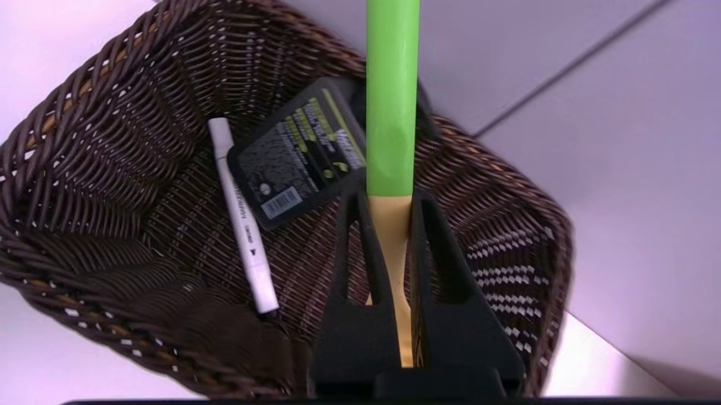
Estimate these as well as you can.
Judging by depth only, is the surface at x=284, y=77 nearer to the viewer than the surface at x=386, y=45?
No.
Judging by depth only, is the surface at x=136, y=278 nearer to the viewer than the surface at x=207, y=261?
Yes.
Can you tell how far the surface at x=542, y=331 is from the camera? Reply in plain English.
That's 22.5 cm.
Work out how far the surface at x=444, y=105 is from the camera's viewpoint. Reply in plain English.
About 24.5 cm from the camera.
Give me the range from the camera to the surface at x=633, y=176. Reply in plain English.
Roughly 21.1 cm.
